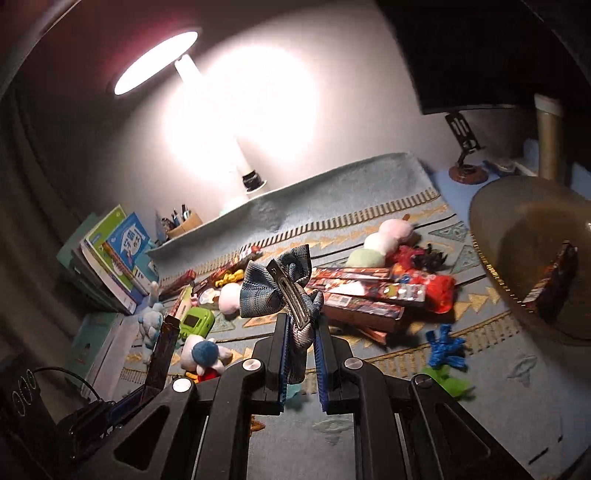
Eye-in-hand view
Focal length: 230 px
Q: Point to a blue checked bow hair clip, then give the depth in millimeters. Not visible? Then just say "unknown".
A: (x=280, y=292), 124mm
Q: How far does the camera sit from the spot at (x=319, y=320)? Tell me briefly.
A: Looks like 103mm.
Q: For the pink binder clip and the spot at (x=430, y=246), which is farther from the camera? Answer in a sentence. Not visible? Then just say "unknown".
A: unknown
